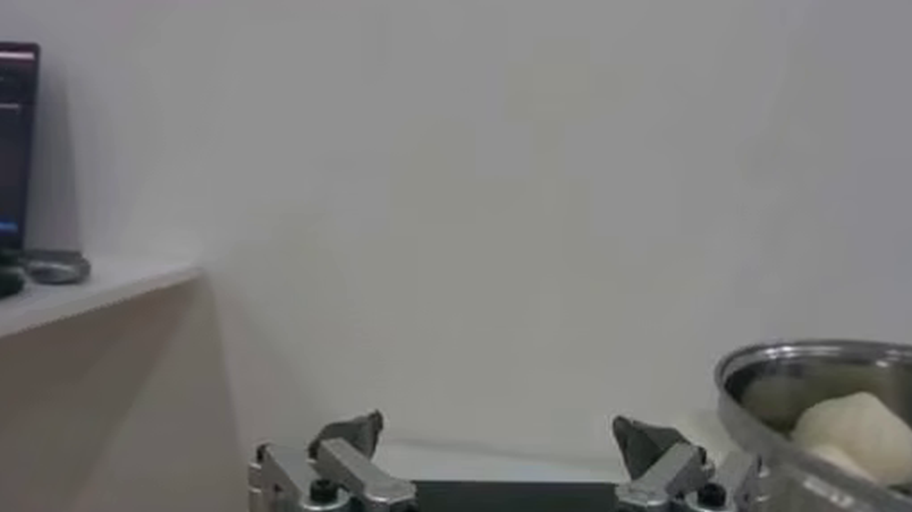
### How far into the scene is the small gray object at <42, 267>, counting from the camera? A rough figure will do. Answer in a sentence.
From where the picture was taken, the small gray object at <42, 267> is about 59 centimetres away.

